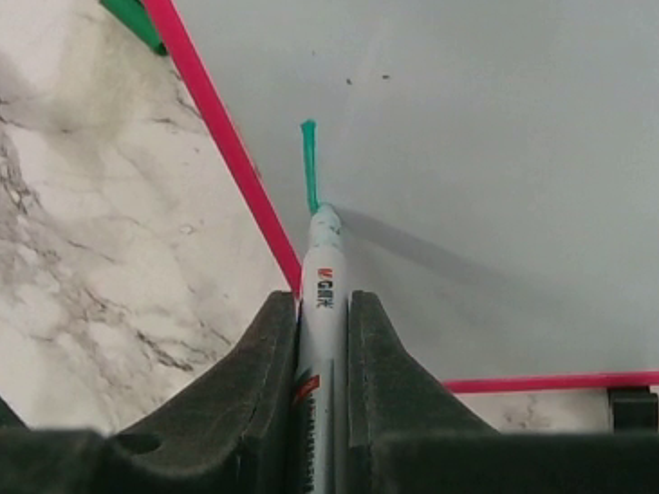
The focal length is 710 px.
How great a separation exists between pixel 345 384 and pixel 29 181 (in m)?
0.264

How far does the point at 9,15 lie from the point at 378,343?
317mm

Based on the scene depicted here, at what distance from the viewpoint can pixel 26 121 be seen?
33.8 cm

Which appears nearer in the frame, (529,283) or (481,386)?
(529,283)

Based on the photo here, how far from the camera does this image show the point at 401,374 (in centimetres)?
9.9

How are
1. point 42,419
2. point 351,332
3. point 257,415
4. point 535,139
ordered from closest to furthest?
point 257,415
point 351,332
point 535,139
point 42,419

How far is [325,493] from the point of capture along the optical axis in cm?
9.6

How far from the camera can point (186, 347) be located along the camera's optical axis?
29.6cm

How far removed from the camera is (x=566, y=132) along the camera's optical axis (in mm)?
154

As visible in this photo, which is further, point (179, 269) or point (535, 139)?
point (179, 269)

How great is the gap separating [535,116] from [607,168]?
2.3 centimetres

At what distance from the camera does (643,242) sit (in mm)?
174

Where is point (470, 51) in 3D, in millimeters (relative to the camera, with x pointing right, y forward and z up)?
(29, 143, 40)

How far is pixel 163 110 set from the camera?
31.2 centimetres

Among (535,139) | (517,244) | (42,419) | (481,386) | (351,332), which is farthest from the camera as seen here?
(42,419)

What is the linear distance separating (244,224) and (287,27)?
153 millimetres

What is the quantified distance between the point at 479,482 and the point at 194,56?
0.137 m

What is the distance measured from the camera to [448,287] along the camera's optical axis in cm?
19.8

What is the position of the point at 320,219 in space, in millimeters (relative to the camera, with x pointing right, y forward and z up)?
(-2, 173, 7)

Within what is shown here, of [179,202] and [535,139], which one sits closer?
[535,139]

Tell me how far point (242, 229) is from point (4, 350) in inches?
5.06

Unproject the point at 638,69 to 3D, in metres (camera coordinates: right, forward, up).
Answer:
(0.062, 0.139, 0.036)

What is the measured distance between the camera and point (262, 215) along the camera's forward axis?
18.9 centimetres
